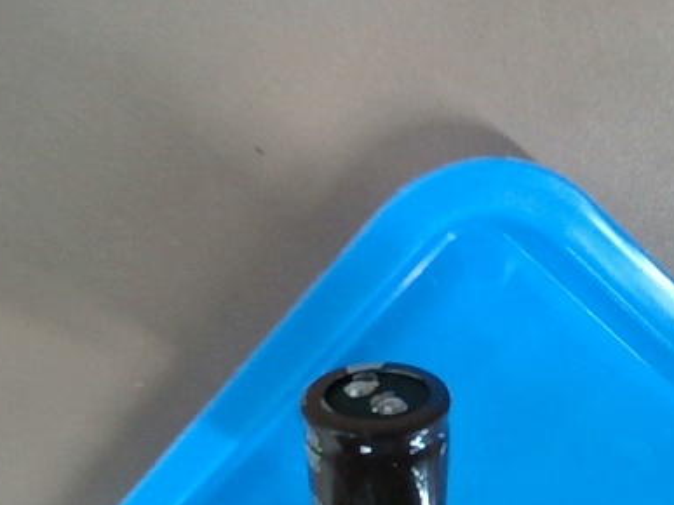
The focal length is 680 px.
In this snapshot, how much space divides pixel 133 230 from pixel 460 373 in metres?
0.11

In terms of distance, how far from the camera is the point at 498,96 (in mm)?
188

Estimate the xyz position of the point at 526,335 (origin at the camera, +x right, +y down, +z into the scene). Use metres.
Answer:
(0.059, 0.026, 0.205)

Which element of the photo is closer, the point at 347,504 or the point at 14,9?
the point at 347,504

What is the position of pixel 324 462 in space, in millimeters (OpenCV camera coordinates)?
(-2, 40, 128)

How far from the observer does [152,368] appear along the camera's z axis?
0.23m

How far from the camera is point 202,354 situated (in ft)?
0.73

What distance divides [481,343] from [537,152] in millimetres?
61

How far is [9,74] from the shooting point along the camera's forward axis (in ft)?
0.68

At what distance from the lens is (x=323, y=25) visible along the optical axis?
190mm

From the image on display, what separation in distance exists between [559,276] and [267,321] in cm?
9.2

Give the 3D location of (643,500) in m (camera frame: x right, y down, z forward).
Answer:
(0.106, 0.086, 0.215)

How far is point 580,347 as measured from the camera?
20.3 centimetres

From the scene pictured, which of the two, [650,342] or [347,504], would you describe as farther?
[650,342]

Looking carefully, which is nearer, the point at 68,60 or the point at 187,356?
the point at 68,60

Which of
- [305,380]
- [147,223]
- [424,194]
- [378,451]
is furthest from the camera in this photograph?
[147,223]

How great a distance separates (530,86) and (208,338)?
12.5 centimetres

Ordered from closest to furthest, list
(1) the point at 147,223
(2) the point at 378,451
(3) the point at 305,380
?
(2) the point at 378,451
(3) the point at 305,380
(1) the point at 147,223

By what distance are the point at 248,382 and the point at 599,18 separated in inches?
5.37

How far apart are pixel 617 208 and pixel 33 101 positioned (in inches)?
6.69

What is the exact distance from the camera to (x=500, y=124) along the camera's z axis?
19.0 centimetres

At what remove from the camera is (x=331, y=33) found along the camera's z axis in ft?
0.62

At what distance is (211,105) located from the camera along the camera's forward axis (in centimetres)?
20.1
